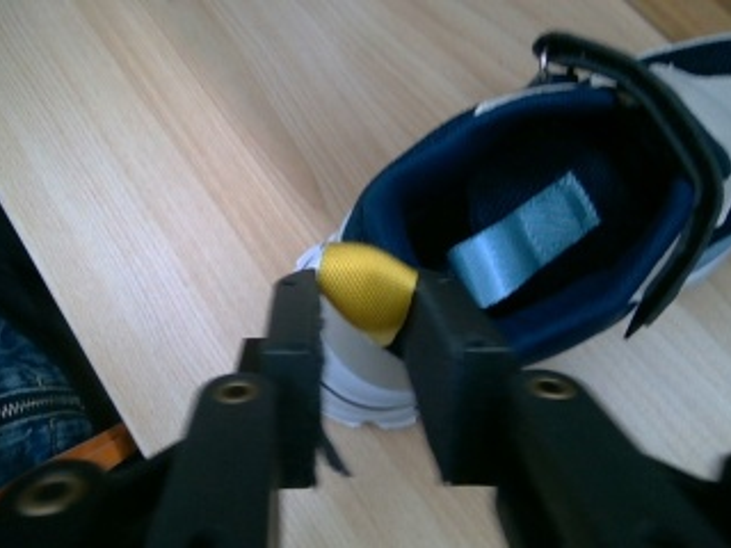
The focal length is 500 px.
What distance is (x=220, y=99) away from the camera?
23.8cm

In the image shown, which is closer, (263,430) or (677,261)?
(263,430)

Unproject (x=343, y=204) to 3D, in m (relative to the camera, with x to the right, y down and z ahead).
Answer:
(-0.010, -0.032, 0.226)

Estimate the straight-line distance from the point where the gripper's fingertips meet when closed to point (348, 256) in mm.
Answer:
12

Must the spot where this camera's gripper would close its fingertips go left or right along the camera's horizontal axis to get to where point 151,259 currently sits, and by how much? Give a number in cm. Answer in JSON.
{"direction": "left", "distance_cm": 9.6}

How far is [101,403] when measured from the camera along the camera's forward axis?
0.813 ft

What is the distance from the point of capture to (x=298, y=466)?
0.249ft

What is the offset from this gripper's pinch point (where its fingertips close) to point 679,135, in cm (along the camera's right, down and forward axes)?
(9.3, -4.7, 4.1)

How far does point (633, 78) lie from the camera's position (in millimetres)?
155

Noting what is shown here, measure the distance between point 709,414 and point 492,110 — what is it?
15.4cm

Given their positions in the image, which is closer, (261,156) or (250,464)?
(250,464)

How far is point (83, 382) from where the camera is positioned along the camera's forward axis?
9.86 inches

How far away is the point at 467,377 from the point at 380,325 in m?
0.04

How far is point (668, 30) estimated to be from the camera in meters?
0.25

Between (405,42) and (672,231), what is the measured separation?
0.16m

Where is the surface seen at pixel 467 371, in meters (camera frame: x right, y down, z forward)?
(0.015, 0.014, 0.075)

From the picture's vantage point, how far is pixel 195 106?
23.6 cm

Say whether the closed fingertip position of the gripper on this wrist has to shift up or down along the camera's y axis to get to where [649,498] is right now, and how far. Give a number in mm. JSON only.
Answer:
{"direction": "down", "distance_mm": 16}

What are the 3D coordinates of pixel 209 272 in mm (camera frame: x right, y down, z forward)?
(-70, -1, 216)

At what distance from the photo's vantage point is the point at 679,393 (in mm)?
213

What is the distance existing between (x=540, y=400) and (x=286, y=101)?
208mm

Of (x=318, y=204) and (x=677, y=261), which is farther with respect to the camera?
(x=318, y=204)

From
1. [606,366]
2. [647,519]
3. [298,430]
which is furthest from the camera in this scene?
[606,366]

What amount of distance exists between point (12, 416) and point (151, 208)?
12.2 centimetres

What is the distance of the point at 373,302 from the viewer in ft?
0.35

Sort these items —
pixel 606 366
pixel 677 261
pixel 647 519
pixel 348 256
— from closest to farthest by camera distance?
pixel 647 519
pixel 348 256
pixel 677 261
pixel 606 366

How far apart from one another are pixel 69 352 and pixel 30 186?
0.299 ft
